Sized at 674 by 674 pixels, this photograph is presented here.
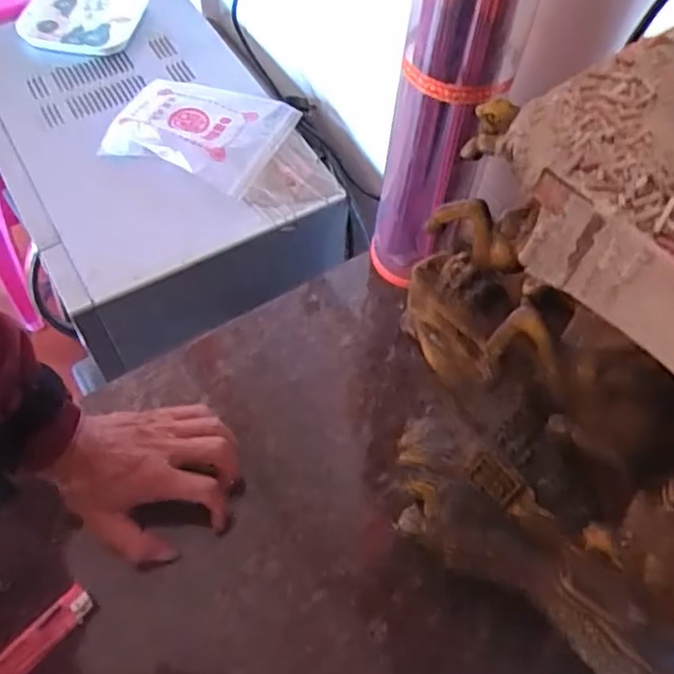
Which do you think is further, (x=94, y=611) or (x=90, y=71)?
(x=90, y=71)

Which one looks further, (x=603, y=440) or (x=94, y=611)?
(x=94, y=611)

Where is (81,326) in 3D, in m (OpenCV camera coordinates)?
(-0.255, -0.011, 0.669)

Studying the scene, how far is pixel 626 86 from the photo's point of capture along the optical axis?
0.20 meters

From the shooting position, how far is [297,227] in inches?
28.68

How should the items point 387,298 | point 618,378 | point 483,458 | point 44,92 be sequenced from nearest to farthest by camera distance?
point 618,378
point 483,458
point 387,298
point 44,92

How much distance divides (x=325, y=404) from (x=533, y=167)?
0.41m

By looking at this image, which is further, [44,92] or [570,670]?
[44,92]

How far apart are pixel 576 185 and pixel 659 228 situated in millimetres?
25

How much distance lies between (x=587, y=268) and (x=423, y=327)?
24.8 cm

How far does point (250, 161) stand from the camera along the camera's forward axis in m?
0.74

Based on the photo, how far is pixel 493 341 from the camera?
315 mm

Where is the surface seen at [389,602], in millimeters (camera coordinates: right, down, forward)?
(39, 196, 500)

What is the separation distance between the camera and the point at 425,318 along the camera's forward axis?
0.44 meters

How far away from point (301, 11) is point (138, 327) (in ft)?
1.93

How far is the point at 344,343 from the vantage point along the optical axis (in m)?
0.61

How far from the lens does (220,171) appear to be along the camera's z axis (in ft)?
2.36

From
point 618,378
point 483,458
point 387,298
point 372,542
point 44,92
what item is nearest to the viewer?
point 618,378

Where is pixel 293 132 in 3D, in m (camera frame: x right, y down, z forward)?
(-0.050, -0.232, 0.759)

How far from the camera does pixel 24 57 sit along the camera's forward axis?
0.84m

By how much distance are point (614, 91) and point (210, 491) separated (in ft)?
1.29

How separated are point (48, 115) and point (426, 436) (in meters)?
0.60

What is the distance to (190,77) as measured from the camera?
82.4 cm
